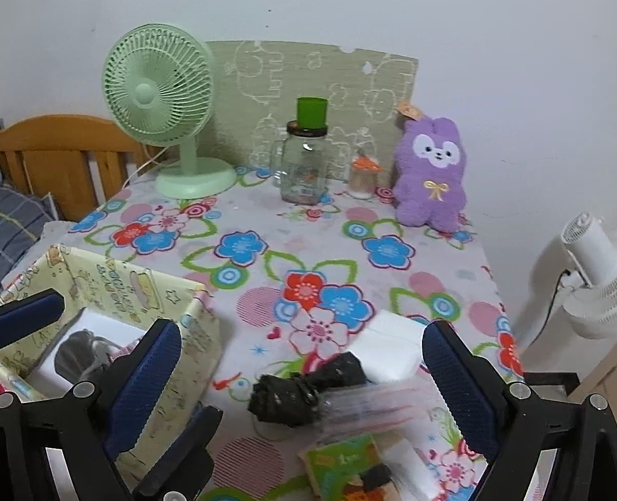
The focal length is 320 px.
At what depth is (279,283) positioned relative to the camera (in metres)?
0.400

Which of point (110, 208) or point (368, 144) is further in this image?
point (368, 144)

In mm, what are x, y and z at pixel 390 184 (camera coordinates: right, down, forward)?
(177, -141, 662)

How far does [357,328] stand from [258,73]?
527 millimetres

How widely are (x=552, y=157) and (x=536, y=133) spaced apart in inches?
2.92

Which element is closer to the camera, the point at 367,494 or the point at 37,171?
the point at 367,494

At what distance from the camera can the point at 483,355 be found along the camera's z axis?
12.62 inches

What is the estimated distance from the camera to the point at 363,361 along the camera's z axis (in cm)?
29.1

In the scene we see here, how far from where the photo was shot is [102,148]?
2.278 feet

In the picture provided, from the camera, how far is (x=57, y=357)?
0.213 metres

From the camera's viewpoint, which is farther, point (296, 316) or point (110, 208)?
point (110, 208)

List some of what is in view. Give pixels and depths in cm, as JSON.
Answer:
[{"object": "dark rolled cloth", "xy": [298, 390], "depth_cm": 25.0}, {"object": "white pack", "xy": [394, 349], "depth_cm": 29.8}, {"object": "bench", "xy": [252, 212], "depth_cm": 53.7}, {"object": "tissue pack", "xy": [355, 486], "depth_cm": 18.1}]

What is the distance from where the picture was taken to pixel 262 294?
15.03 inches

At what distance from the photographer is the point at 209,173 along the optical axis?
60.1 cm

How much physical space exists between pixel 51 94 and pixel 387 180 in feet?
3.321

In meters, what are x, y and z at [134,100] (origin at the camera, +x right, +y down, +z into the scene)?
(-0.273, -0.233, 0.404)

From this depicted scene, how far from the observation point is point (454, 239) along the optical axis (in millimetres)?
518

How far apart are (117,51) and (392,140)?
0.544m
